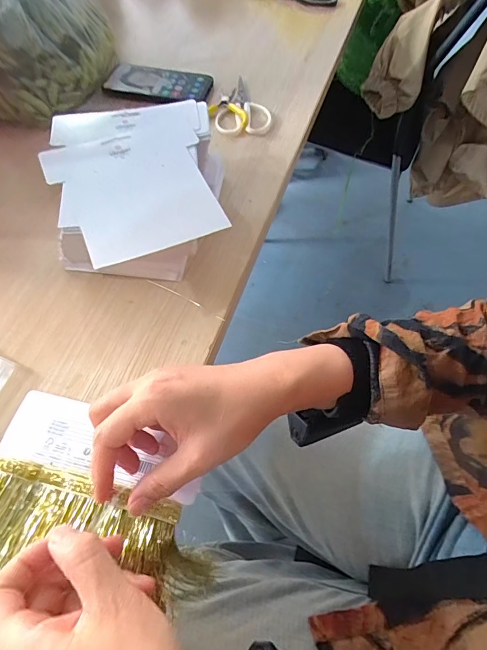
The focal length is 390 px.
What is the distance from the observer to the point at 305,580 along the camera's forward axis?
0.46 metres

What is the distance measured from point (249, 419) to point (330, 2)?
2.993 ft

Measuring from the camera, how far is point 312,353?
0.995 ft

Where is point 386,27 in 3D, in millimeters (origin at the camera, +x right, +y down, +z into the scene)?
(368, -764, 1000)

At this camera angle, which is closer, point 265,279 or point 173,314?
point 173,314

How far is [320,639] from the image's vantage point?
15.45 inches

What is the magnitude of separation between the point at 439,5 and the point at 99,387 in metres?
0.96

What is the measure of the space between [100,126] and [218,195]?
0.15m

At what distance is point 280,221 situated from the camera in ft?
5.11

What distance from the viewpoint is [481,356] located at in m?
0.32

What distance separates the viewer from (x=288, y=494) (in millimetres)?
493

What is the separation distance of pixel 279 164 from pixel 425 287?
3.395ft

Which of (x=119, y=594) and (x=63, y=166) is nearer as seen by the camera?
(x=119, y=594)

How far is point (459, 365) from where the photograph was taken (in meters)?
0.31

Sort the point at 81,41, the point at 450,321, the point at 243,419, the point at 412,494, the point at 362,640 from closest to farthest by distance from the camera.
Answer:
the point at 243,419 → the point at 450,321 → the point at 362,640 → the point at 412,494 → the point at 81,41

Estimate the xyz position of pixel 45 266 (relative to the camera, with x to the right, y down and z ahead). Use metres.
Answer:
(-0.216, -0.064, 0.424)

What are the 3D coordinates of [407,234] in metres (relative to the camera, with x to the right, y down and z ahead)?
(0.628, -0.347, 1.489)

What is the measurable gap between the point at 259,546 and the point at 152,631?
488mm

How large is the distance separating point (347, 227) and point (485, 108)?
0.72 meters

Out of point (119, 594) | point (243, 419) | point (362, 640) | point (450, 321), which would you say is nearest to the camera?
point (119, 594)

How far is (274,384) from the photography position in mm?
272

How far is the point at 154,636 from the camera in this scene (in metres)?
0.19
